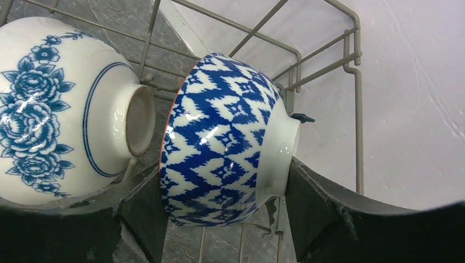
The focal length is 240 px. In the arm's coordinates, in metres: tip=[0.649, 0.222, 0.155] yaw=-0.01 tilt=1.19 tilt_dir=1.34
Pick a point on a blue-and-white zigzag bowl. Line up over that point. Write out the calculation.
Blue-and-white zigzag bowl: at (222, 139)
Where the gripper would land: (228, 158)
Error right in the picture ≈ -0.025 m
Error up in the picture ≈ 0.002 m
Picture right, in the arm's axes = (cos(yaw), sin(yaw)) = (cos(-0.01), sin(-0.01)) = (1.000, -0.010)
Picture up, in the arm's axes = (-sin(yaw), cos(yaw)) = (0.010, 1.000)
Move = error right × picture right + error up × picture up = -0.025 × (1.000, -0.010) + 0.002 × (0.010, 1.000) = (-0.025, 0.002) m
New position = tip + move = (0.649, 0.222) + (-0.025, 0.002) = (0.624, 0.224) m
Length of the move = √((-0.025)² + 0.002²) = 0.025 m
Already lined up (within 0.02 m)? 0.025 ≥ 0.02, so no
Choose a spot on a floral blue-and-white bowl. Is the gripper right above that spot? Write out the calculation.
Floral blue-and-white bowl: at (60, 109)
Where the gripper would land: (228, 158)
Error right in the picture ≈ -0.091 m
Error up in the picture ≈ 0.017 m
Picture right, in the arm's axes = (cos(yaw), sin(yaw)) = (cos(-0.01), sin(-0.01)) = (1.000, -0.010)
Picture up, in the arm's axes = (-sin(yaw), cos(yaw)) = (0.010, 1.000)
Move = error right × picture right + error up × picture up = -0.091 × (1.000, -0.010) + 0.017 × (0.010, 1.000) = (-0.091, 0.018) m
New position = tip + move = (0.649, 0.222) + (-0.091, 0.018) = (0.558, 0.240) m
Length of the move = √((-0.091)² + 0.018²) = 0.093 m
Lined up (within 0.02 m)? 0.093 ≥ 0.02, so no
